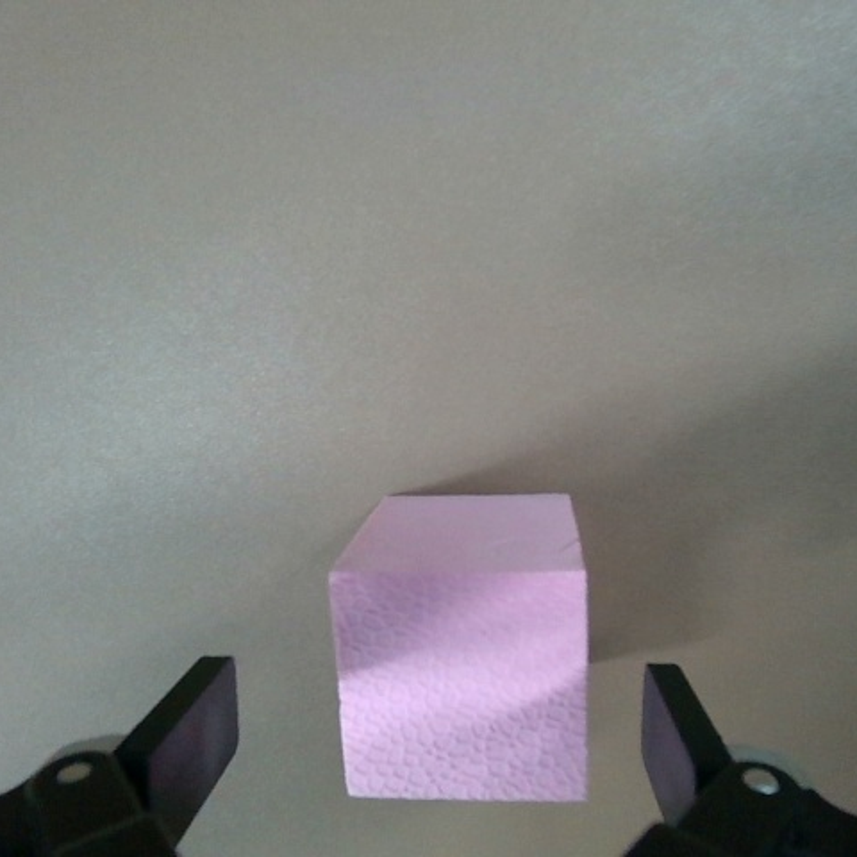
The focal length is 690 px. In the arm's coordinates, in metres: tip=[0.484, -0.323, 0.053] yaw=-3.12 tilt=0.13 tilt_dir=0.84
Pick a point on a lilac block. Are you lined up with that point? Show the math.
Lilac block: pixel (456, 590)
Spot straight below the gripper: (440, 697)
Gap right in the image ≈ 0.005 m
Gap up in the image ≈ 0.028 m
Image right, in the arm's axes = (cos(yaw), sin(yaw)) = (cos(-3.12), sin(-3.12)) = (-1.000, -0.022)
Image up, in the arm's axes = (-sin(yaw), cos(yaw)) = (0.022, -1.000)
Move = gap right * image right + gap up * image up = 0.005 * (-1.000, -0.022) + 0.028 * (0.022, -1.000) = (-0.004, -0.028) m
Target = tip + move = (0.484, -0.323) + (-0.004, -0.028) = (0.480, -0.351) m
Length of the move = sqrt((-0.004)^2 + (-0.028)^2) = 0.028 m
Lined up (within 0.02 m)? 0.028 >= 0.02, so no
